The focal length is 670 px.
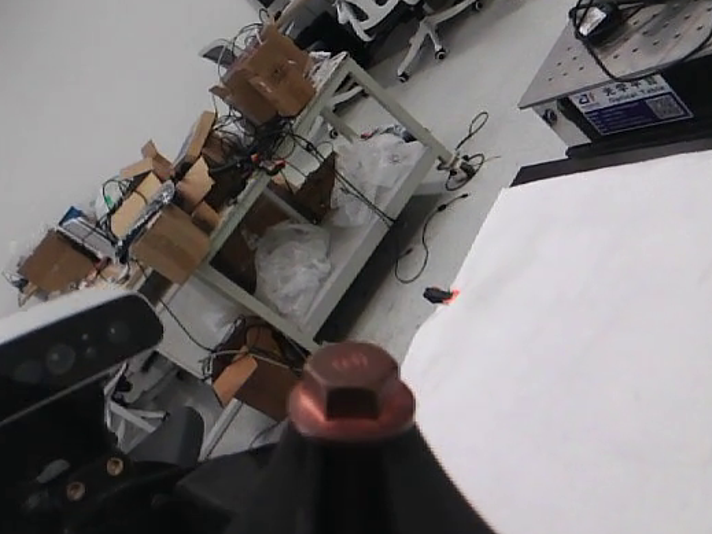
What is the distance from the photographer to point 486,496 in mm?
549

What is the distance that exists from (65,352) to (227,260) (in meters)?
2.427

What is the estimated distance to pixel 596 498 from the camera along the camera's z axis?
47.3 cm

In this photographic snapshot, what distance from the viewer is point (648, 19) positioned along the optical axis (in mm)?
689

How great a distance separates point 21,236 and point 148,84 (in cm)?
107.3

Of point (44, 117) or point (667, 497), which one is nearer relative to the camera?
point (667, 497)

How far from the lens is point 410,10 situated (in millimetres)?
3615

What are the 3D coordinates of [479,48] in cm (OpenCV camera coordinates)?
(57.4, -101.6, 315.4)

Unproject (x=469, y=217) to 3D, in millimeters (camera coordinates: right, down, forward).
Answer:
(384, -167, 2279)

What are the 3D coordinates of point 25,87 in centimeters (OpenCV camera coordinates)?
(-172.5, -93.8, 351.0)

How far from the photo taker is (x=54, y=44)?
3561mm

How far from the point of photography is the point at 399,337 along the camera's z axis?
7.107ft

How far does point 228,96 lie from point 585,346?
209.7 centimetres

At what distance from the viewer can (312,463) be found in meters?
0.099

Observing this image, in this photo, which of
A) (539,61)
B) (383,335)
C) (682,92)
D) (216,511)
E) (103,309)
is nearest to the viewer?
(216,511)

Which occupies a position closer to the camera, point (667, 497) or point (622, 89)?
point (667, 497)

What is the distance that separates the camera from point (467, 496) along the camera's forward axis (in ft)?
1.858

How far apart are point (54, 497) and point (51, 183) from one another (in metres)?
3.766

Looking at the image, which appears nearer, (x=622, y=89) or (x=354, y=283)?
(x=622, y=89)

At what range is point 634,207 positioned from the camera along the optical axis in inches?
24.52

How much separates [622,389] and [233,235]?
2.230 meters

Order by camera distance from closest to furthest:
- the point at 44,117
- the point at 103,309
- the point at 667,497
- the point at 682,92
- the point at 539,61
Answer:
the point at 103,309
the point at 667,497
the point at 682,92
the point at 539,61
the point at 44,117

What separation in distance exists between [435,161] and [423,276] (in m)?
0.542
